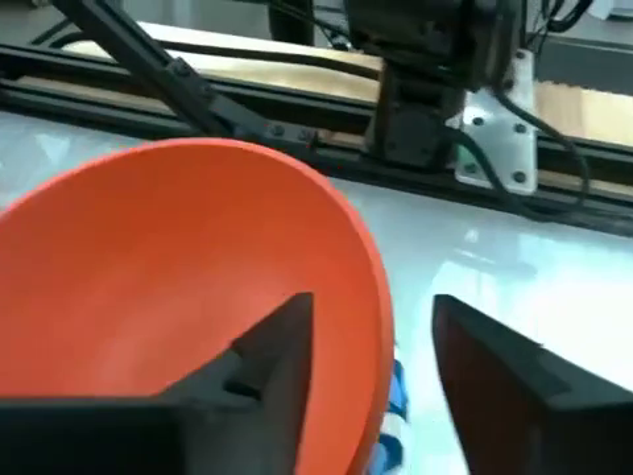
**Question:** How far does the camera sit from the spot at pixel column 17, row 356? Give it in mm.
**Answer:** 148mm

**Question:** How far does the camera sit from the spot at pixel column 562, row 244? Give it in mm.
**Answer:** 259mm

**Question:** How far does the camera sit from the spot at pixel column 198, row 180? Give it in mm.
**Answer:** 161mm

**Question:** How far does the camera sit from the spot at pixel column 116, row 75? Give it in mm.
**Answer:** 363mm

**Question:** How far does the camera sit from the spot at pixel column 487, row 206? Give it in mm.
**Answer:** 276mm

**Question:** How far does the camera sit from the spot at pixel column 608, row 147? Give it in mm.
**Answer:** 287mm

